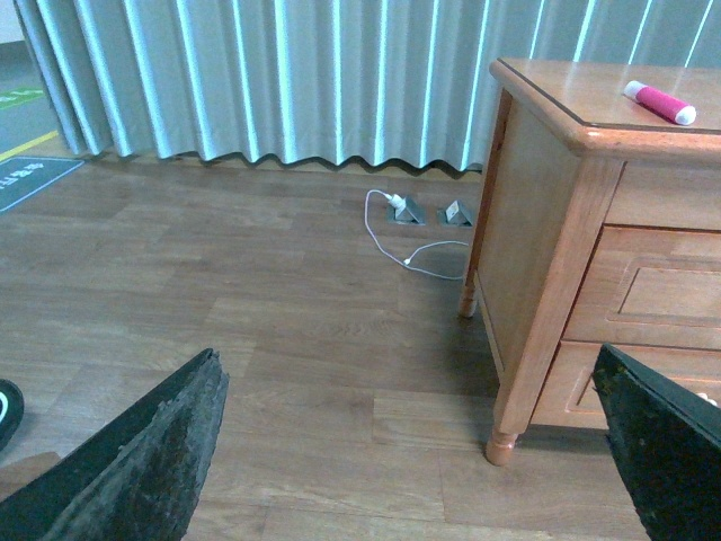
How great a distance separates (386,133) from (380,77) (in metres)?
0.203

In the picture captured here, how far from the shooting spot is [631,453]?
8.7 cm

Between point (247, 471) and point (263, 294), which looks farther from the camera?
point (263, 294)

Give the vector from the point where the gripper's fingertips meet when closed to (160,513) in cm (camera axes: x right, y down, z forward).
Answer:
(-4.4, 2.1, -2.8)

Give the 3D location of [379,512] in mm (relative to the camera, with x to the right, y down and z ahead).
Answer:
(26, 328, 623)

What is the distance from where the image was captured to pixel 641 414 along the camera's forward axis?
0.083m

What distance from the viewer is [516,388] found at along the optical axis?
57.0cm

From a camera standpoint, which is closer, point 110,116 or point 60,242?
point 60,242

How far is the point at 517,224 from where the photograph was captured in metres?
0.604

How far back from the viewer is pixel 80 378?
2.684 feet

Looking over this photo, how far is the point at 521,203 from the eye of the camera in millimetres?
596

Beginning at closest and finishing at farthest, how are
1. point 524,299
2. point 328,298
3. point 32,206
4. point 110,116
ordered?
point 524,299, point 328,298, point 32,206, point 110,116

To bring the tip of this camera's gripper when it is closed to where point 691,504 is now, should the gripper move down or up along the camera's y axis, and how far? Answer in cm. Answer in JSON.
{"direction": "down", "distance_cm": 1.9}

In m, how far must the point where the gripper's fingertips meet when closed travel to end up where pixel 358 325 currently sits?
0.864

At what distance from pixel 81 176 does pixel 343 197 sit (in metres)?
0.923

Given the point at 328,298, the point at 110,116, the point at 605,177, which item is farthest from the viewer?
the point at 110,116

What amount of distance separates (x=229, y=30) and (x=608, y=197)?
138.6 cm

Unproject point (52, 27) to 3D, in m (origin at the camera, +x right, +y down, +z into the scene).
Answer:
(-0.963, -0.779, 1.393)

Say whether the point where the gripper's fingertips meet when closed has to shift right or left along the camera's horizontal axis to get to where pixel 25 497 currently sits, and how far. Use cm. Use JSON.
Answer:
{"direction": "left", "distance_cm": 5.5}

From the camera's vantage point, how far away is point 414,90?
1519 mm

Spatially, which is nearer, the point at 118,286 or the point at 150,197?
the point at 118,286

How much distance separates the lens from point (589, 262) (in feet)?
1.507

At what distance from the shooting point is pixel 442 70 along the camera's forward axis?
148.6 cm

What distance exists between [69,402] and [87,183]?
0.998m

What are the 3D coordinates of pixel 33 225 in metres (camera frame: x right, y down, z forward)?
(-0.921, -0.143, 1.253)

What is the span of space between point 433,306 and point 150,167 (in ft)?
3.977

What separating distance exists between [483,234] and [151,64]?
129.8 centimetres
